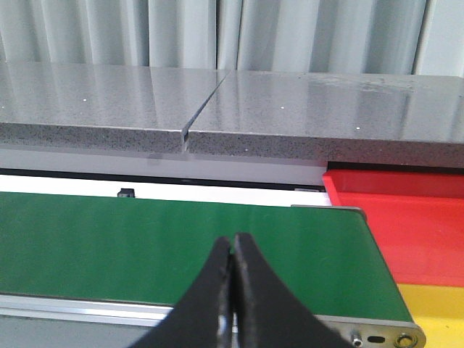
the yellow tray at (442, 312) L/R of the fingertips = right
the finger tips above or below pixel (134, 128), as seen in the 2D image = below
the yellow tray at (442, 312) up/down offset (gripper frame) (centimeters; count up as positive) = -17.6
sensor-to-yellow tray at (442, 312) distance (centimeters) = 33.6
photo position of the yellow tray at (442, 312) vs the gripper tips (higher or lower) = lower
